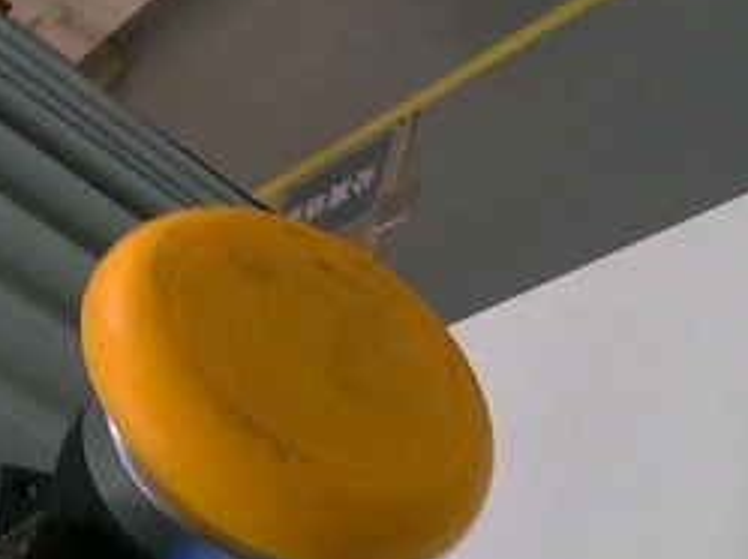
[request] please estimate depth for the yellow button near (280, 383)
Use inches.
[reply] approx. 3.6 in
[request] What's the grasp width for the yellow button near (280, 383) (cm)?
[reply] approx. 3.5 cm
